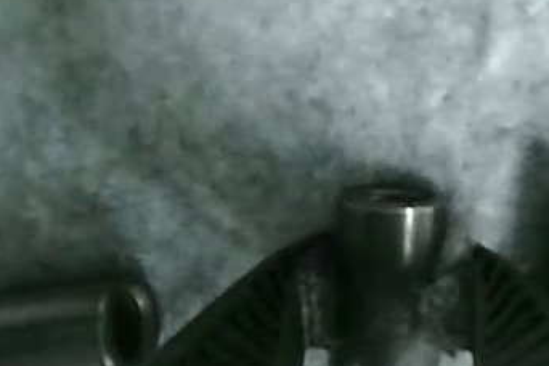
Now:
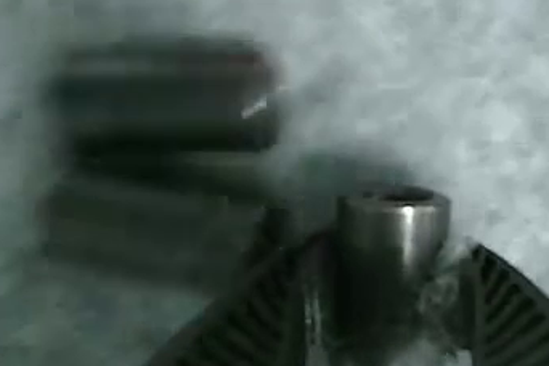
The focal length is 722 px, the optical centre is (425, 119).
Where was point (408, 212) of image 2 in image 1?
moved
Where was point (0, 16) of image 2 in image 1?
out of view
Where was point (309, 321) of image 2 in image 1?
on the gripper
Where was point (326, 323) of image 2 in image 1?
on the gripper
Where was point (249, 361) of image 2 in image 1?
on the gripper
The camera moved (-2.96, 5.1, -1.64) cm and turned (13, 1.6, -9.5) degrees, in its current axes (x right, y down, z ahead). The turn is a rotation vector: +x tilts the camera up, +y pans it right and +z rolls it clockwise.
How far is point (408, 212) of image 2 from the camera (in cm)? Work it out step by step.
Match in image 1: it moved, so can't triangulate
Depth ≈ 10.0 cm
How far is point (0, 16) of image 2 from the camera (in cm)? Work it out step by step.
Match in image 1: out of view, so can't triangulate
Depth ≈ 12.8 cm
